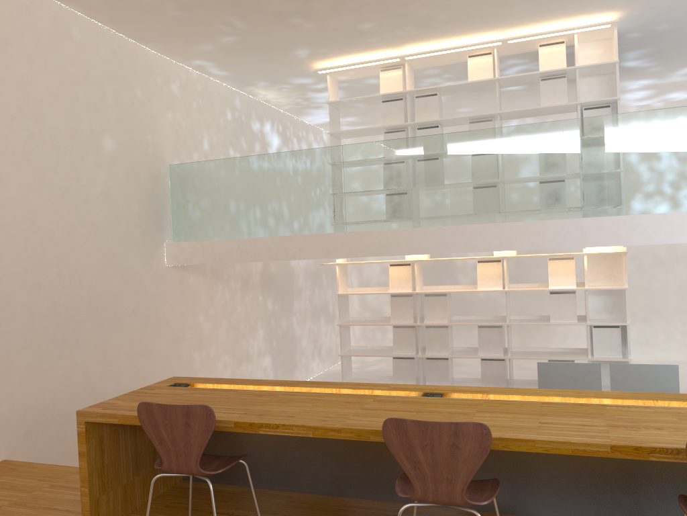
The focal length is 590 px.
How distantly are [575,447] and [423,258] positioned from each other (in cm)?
415

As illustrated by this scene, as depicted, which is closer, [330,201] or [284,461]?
[284,461]

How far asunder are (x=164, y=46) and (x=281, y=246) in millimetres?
2226

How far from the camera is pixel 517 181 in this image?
15.5ft

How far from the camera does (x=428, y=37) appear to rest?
18.8ft

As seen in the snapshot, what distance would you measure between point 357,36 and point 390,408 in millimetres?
4053

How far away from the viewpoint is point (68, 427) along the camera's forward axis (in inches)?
180

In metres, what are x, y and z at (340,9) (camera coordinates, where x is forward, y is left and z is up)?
(4.97, 0.03, 2.07)

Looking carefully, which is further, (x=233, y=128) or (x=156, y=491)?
(x=233, y=128)

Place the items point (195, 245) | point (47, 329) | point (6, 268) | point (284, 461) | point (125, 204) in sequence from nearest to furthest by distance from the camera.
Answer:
1. point (284, 461)
2. point (6, 268)
3. point (47, 329)
4. point (125, 204)
5. point (195, 245)

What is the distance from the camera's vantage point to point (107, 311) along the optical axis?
16.4 ft

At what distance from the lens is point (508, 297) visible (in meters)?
5.94

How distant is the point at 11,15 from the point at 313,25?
235cm

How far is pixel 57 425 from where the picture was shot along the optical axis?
14.7 feet

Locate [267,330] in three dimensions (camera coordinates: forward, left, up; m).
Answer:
(7.67, 0.98, -0.94)

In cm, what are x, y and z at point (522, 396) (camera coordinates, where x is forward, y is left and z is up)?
(271, -82, -63)

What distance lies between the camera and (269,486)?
3.30m

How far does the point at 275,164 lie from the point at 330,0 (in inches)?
58.3

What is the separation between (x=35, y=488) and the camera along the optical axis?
3.49 m

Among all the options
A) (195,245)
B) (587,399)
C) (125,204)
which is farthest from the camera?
(195,245)

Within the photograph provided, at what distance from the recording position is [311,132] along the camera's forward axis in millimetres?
9320

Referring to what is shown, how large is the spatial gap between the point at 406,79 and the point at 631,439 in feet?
15.7

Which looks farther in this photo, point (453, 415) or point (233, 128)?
point (233, 128)
